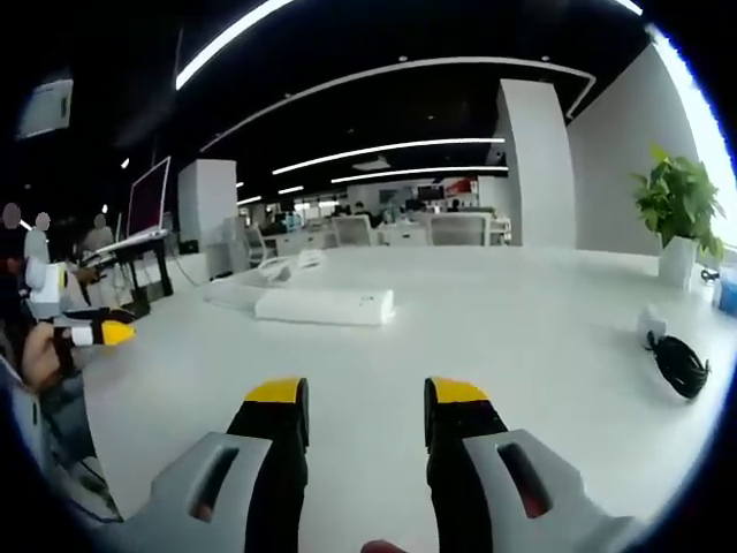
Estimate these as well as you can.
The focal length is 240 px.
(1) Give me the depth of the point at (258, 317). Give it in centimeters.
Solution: 37.3 cm
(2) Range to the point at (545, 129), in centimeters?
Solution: 200.1 cm
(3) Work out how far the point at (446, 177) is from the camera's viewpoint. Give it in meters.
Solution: 4.775 m
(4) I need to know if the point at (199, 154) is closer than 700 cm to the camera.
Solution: Yes
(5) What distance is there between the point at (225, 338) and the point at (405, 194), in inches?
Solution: 205.0 in
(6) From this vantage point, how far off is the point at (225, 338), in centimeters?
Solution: 29.1 cm
